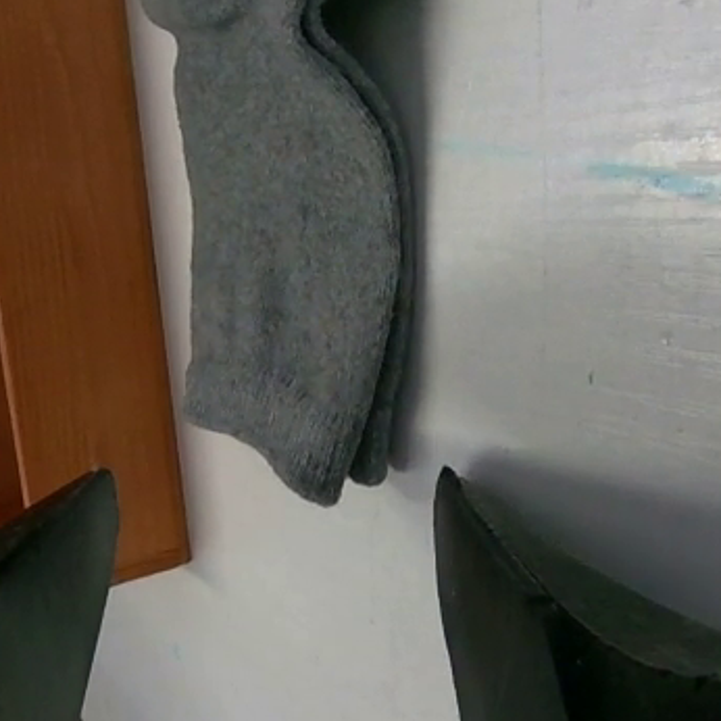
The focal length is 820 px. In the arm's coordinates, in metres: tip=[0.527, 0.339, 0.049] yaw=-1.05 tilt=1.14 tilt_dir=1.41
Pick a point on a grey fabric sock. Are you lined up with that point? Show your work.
Grey fabric sock: pixel (292, 167)
Where the gripper would land, going straight down: (354, 475)
Error right in the picture ~ -0.029 m
Error up in the picture ~ 0.057 m
Picture right, in the arm's axes = (cos(yaw), sin(yaw)) = (cos(-1.05), sin(-1.05)) = (0.498, -0.867)
Picture up, in the arm's axes = (-sin(yaw), cos(yaw)) = (0.867, 0.498)
Move = error right * picture right + error up * picture up = -0.029 * (0.498, -0.867) + 0.057 * (0.867, 0.498) = (0.035, 0.054) m
Goal = tip + move = (0.527, 0.339) + (0.035, 0.054) = (0.562, 0.393) m
Length of the move = sqrt(0.035**2 + 0.054**2) = 0.064 m
Lined up (within 0.02 m)? 0.064 >= 0.02, so no
